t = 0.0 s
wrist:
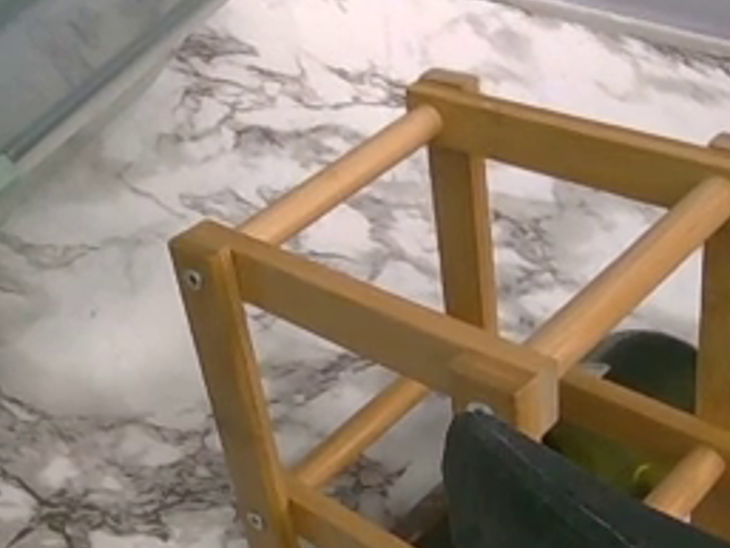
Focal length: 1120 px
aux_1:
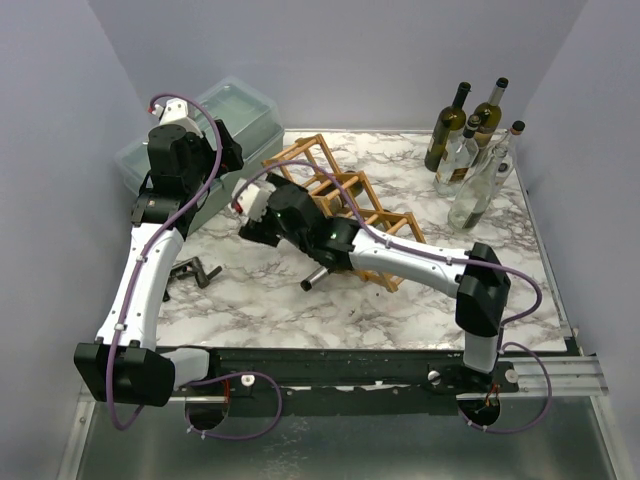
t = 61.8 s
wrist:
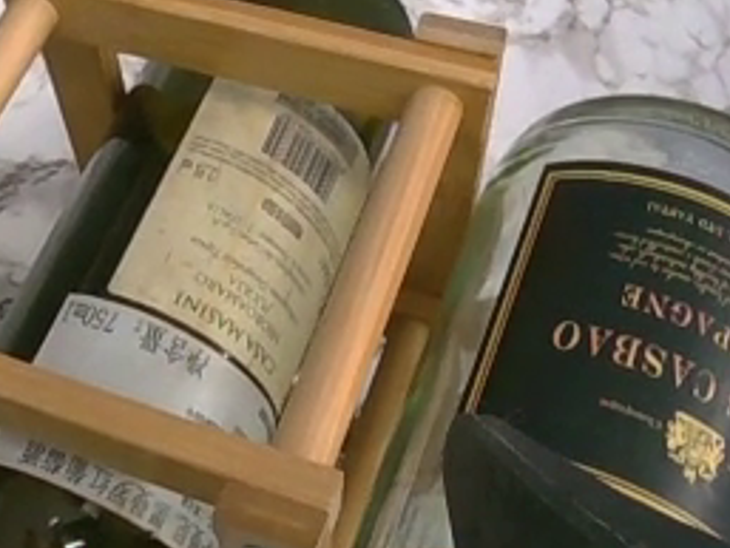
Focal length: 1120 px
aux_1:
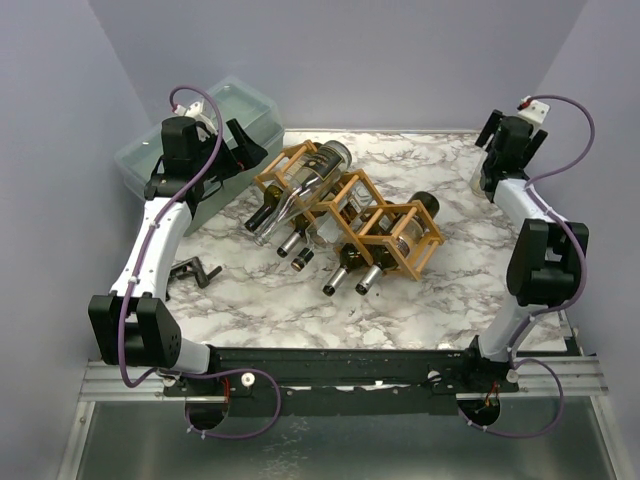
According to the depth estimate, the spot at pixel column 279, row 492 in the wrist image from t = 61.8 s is 20 cm from the camera.
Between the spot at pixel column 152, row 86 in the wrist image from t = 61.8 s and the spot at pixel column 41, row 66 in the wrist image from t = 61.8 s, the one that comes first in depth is the spot at pixel column 152, row 86 in the wrist image from t = 61.8 s.
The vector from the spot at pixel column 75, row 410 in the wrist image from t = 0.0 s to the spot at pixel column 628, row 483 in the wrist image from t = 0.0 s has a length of 22 cm.
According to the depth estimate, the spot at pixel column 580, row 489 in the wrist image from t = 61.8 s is 12 cm from the camera.
